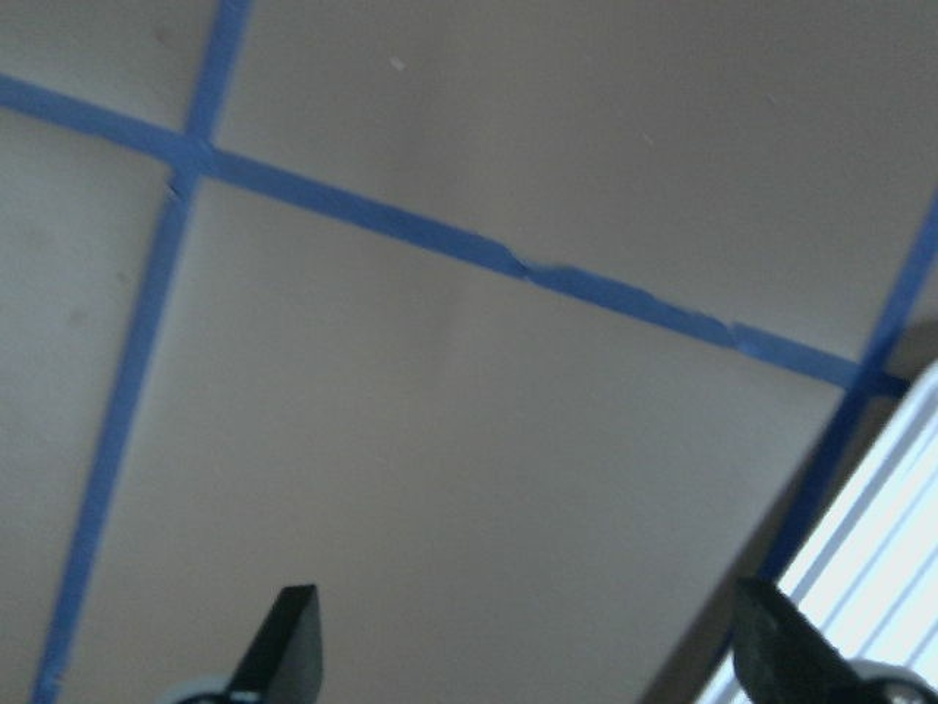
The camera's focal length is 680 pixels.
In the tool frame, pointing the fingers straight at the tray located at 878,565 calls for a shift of 0.136 m right and 0.030 m down.
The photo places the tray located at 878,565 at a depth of 0.248 m.
